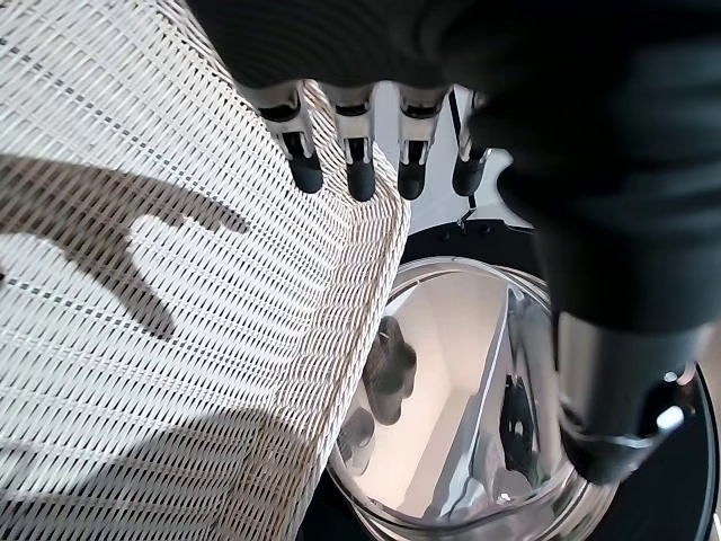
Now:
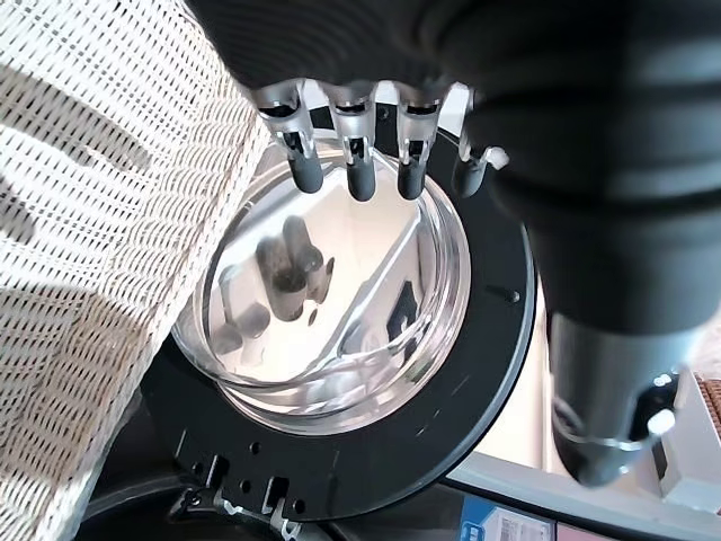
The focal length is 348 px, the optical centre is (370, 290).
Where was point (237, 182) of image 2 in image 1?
[375, 313]
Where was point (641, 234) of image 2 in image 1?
on the gripper
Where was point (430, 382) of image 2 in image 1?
[611, 518]
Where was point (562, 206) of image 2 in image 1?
on the gripper
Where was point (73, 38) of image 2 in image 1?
[259, 224]
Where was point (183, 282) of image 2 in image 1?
[337, 412]
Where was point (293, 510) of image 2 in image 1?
out of view
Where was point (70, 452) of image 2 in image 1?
out of view
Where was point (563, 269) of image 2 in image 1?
on the gripper
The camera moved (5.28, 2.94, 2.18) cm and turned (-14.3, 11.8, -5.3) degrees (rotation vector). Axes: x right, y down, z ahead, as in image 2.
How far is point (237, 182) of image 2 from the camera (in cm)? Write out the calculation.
Same point in image 1: (375, 313)
Lens distortion: small
Without the rotation = (375, 313) rotated by (14.3, -11.8, 5.3) degrees = (304, 222)
Shift in x = 304 - 237 = 67 px
Pixels from centre = 304 - 370 = -66 px
Depth = (focal length × move right - pixels from centre × move ahead) / shift = (348 × 5.28 - (-66) × 2.18) / 67 = (1837.44 - (-143.88)) / 67 = 1981.32 / 67 = 29.6 cm
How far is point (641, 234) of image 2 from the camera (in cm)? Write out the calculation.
Same point in image 1: it moves with the camera, so can't triangulate
Estimated depth ≈ 5.2 cm
